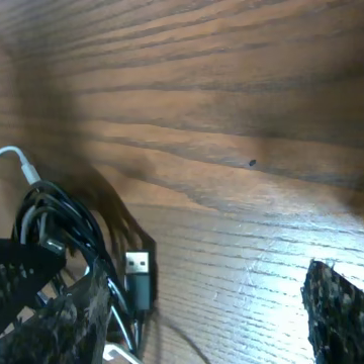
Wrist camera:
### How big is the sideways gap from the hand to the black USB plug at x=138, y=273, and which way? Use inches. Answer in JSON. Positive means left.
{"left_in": 1.3}

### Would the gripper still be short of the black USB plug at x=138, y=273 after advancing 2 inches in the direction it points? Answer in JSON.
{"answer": true}

